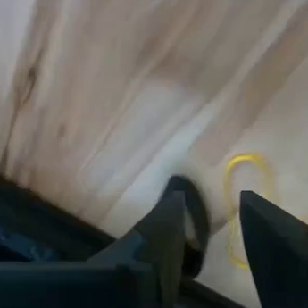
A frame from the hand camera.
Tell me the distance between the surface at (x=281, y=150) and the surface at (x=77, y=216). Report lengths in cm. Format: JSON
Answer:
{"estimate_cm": 13.1}
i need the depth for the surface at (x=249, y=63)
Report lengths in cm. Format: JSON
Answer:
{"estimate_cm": 11.4}
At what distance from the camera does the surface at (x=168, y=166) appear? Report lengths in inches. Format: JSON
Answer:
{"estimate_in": 6.0}
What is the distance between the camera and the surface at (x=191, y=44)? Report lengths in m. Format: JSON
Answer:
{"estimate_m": 0.117}
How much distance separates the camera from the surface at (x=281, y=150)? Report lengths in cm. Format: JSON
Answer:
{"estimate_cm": 13.1}
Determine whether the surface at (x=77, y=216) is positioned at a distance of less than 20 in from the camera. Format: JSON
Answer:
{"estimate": true}
